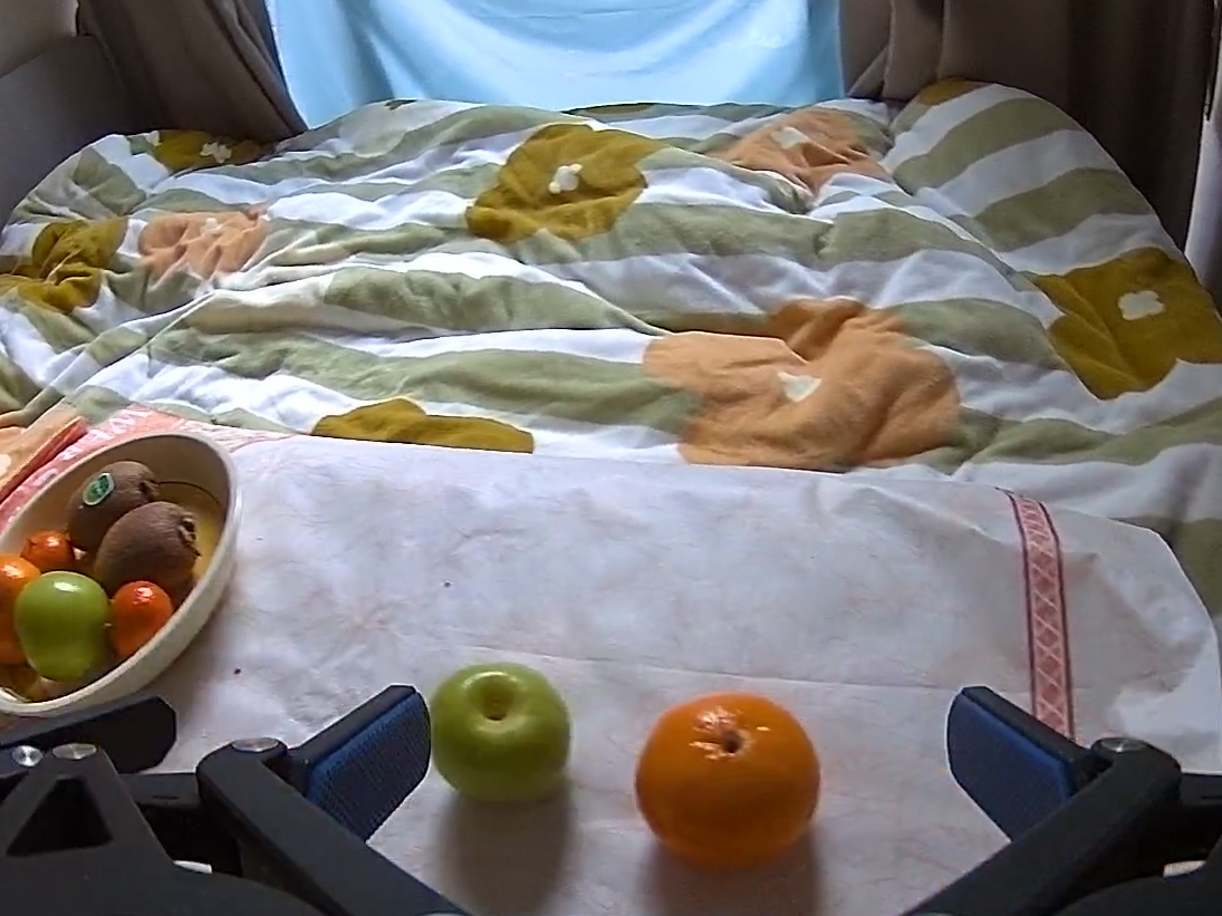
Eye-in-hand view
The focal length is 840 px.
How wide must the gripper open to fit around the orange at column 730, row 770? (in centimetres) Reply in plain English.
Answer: Side to side, the width of the orange at column 730, row 770 is about 5.9 cm.
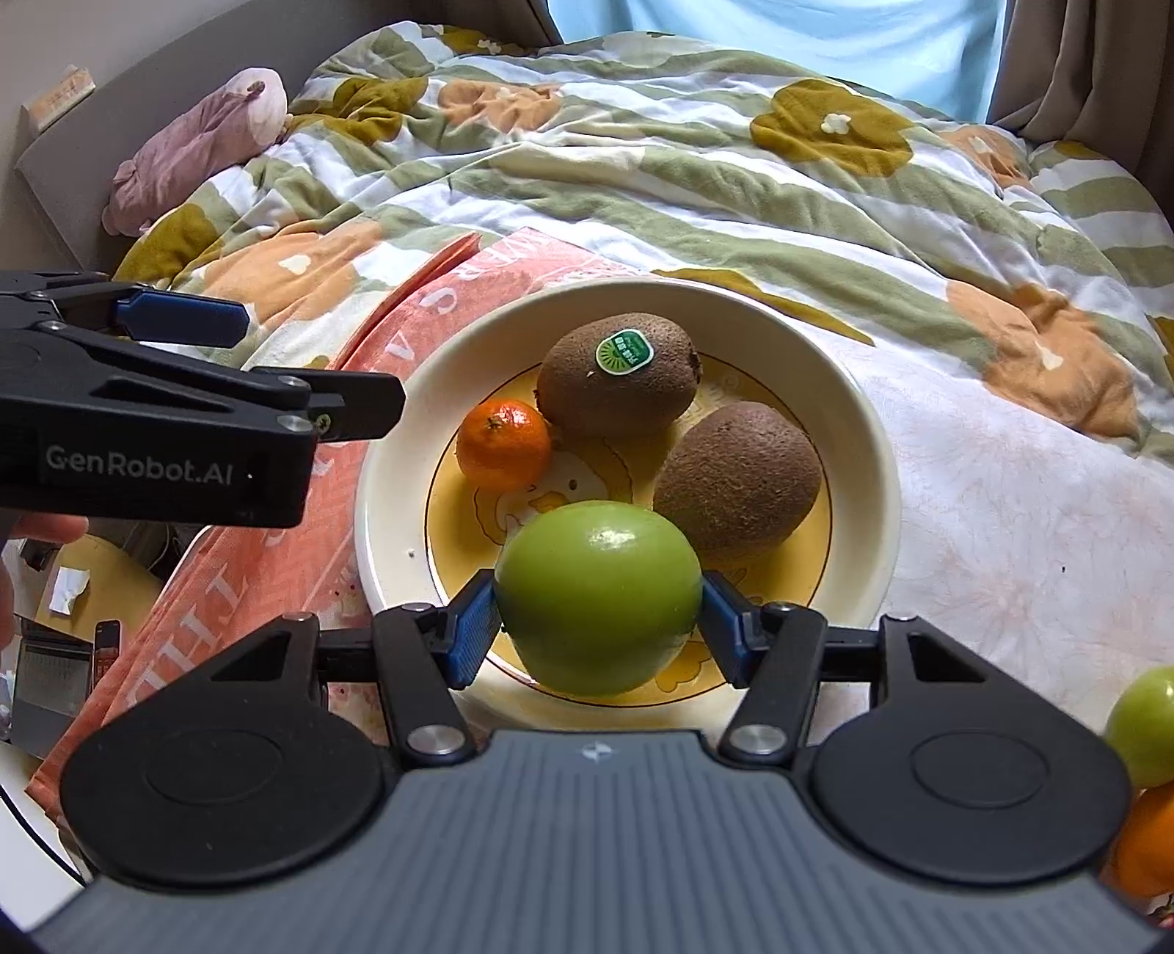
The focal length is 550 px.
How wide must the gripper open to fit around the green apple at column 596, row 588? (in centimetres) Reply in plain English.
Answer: Side to side, the width of the green apple at column 596, row 588 is about 4.7 cm.
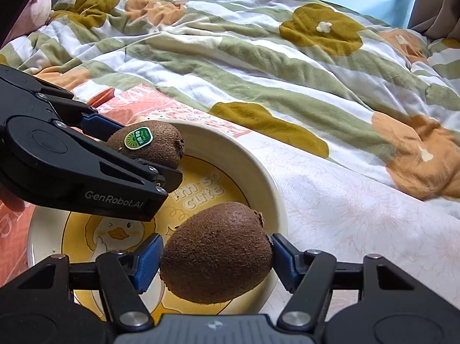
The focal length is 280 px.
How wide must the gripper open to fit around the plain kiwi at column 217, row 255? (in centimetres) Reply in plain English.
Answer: Side to side, the width of the plain kiwi at column 217, row 255 is about 5.3 cm.
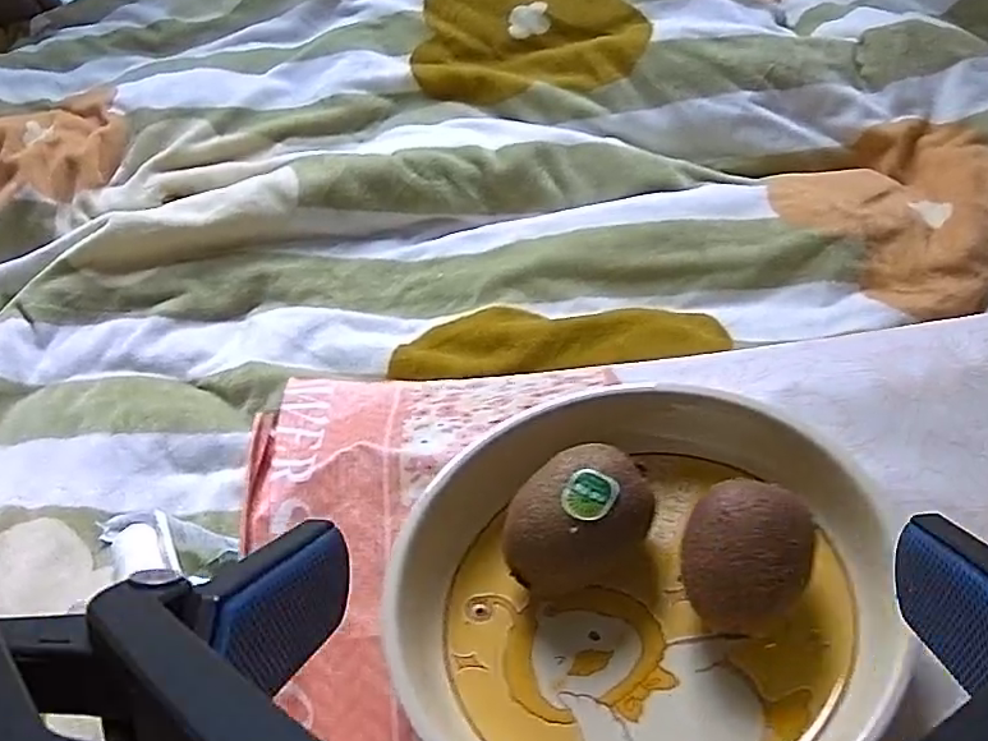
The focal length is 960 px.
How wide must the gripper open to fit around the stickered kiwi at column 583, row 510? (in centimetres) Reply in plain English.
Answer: Side to side, the width of the stickered kiwi at column 583, row 510 is about 6.4 cm.
